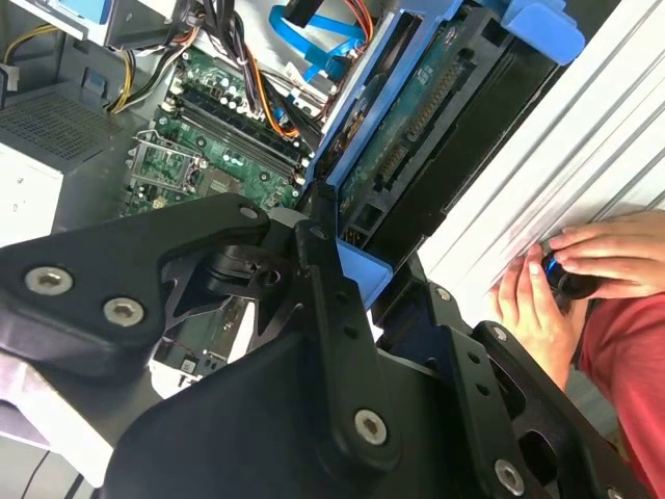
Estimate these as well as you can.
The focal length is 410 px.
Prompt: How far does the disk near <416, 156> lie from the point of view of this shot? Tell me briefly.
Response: 11.8 cm, roughly.

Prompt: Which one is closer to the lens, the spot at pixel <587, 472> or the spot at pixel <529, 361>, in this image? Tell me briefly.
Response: That would be the spot at pixel <587, 472>.

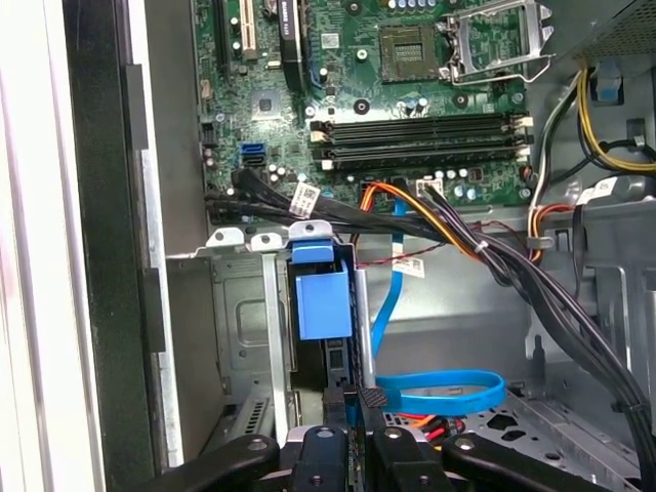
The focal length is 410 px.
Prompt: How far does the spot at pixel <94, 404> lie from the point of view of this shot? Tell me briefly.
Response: 14.8 cm, roughly.

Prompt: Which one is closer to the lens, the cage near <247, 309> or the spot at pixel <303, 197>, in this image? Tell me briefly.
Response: That would be the spot at pixel <303, 197>.

